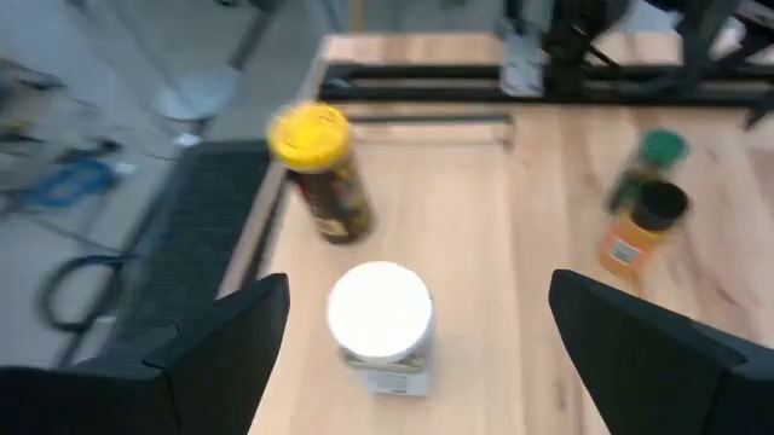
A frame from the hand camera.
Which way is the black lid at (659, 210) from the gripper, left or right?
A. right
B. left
A. right
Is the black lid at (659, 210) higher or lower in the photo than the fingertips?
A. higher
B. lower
A. higher
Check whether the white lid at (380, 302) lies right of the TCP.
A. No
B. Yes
A. No
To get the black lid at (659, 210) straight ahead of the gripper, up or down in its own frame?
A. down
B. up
A. down
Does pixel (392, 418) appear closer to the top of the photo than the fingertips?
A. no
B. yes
A. no
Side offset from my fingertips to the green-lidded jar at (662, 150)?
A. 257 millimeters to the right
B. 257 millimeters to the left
A. 257 millimeters to the right
